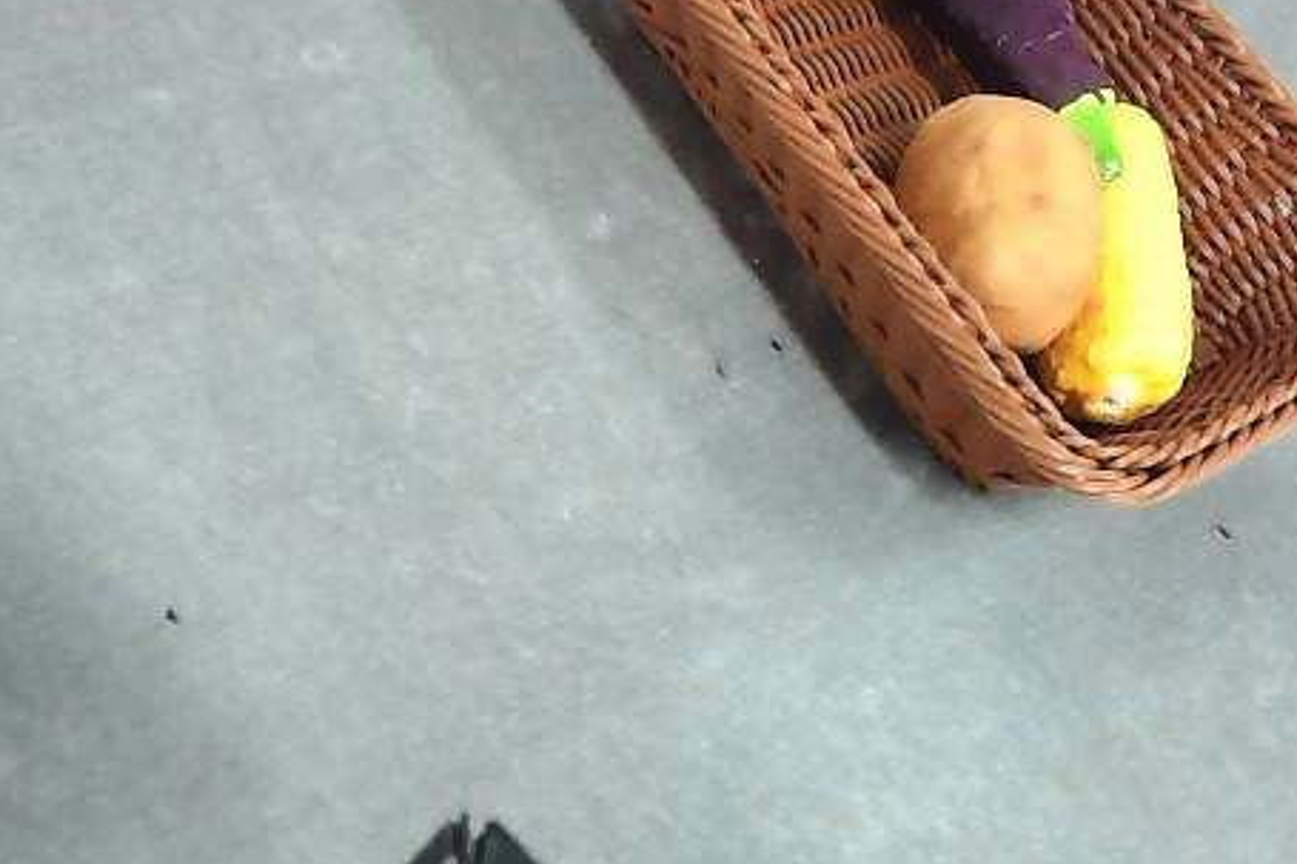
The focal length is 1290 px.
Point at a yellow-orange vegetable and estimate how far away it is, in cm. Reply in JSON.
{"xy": [1118, 360], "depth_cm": 36.8}
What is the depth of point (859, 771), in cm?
36.2
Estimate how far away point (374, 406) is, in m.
0.37
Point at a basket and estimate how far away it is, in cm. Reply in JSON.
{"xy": [1284, 266], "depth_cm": 41.4}
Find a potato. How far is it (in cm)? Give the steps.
Location: (999, 186)
Endpoints: (944, 110), (1087, 295)
Span in pixels = √((1087 - 944)² + (295 - 110)²) = 234 px
Real span ≈ 6.7 cm
Depth = focal length · real span / span in pixels = 1290 · 6.7 / 234 = 36.9 cm
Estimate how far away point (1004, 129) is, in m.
0.36
